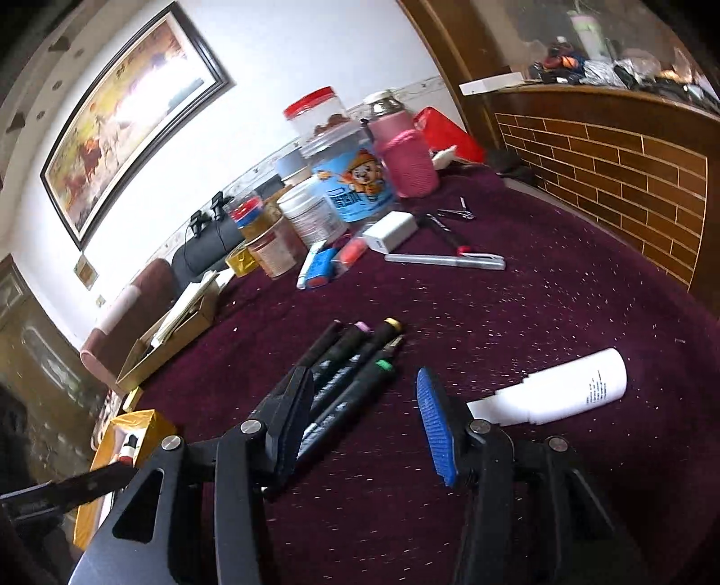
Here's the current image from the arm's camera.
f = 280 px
**Question:** Estimate the extra distance from the camera to point column 181, row 126 compared with point column 551, row 392. Answer in cm.
**Answer:** 108.3

**Question:** What's the distance from my viewpoint to point column 393, row 524, in cm?
**Answer:** 11.9

**Question:** Need depth of point column 426, row 74 from the camera. Answer in cm.
**Answer:** 122.6

**Question:** In this picture, how far from the camera is point column 212, row 146, in cm?
**Answer:** 132.0

**Question:** In this picture, how far from the camera is point column 314, row 79, in cm?
**Answer:** 119.9

